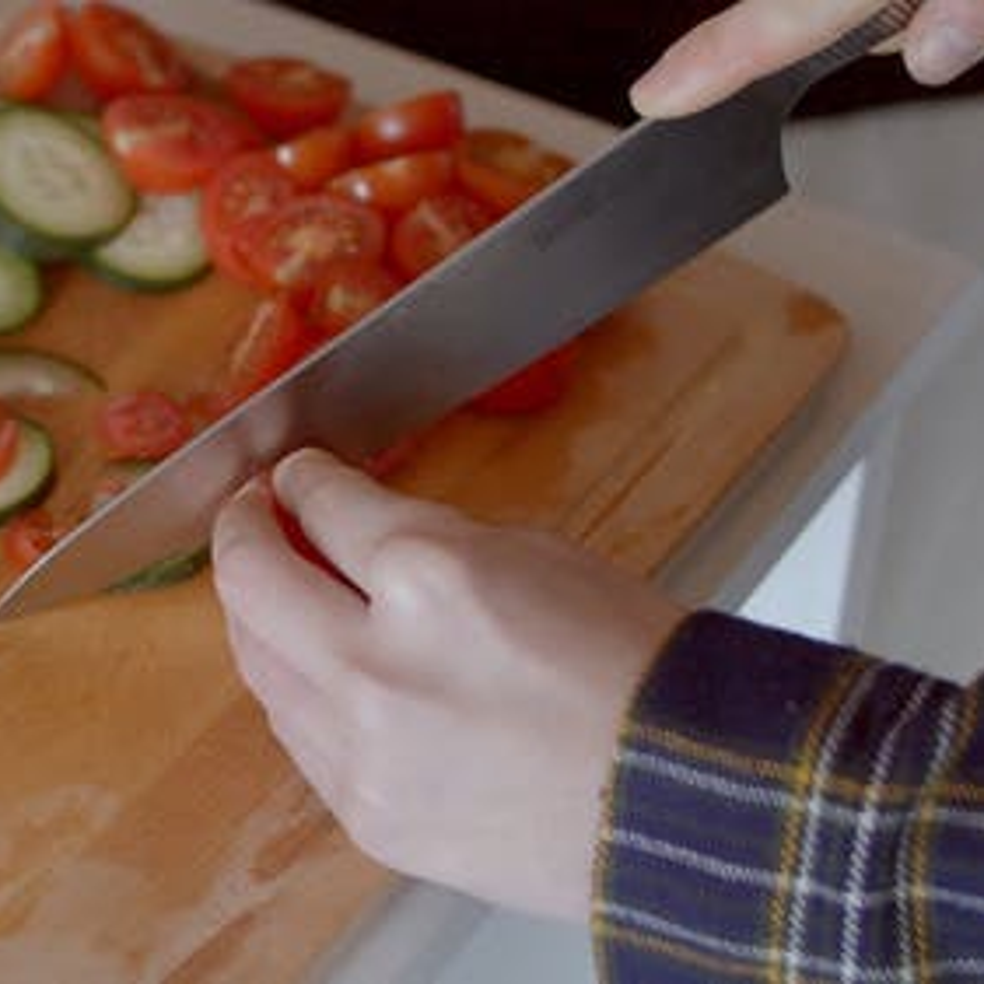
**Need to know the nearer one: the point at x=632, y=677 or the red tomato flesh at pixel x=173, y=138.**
The point at x=632, y=677

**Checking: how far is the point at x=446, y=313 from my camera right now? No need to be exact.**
About 85 cm

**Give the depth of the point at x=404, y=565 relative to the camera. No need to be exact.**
About 76 cm

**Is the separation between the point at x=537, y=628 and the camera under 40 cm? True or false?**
False

